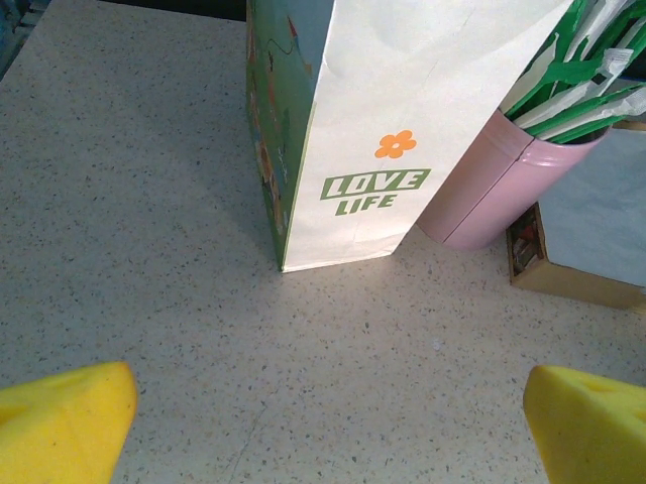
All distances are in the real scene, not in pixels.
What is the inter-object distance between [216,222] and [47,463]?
1.034ft

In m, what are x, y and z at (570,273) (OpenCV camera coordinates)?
(0.219, 0.029, 0.344)

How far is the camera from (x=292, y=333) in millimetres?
332

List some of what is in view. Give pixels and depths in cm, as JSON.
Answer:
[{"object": "bag", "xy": [404, 120], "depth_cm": 21.1}, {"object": "pink cup", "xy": [486, 192], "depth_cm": 31.7}]

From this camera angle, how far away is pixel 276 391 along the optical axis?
0.308 metres

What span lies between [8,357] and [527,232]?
45.0 centimetres

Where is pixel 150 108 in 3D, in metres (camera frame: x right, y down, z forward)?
(-0.189, -0.146, 0.428)

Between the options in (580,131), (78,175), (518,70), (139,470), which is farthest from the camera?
(78,175)

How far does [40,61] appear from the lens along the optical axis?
0.438 m

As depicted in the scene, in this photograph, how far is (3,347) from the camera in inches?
11.61

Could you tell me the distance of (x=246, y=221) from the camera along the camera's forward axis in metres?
0.377

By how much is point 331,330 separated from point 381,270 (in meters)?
0.076

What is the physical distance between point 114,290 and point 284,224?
158 mm

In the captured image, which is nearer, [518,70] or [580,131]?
[518,70]

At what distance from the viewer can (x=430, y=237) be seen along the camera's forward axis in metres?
0.398

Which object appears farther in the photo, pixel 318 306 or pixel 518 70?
pixel 318 306

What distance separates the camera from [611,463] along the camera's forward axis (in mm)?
66

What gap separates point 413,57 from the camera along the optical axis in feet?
0.565
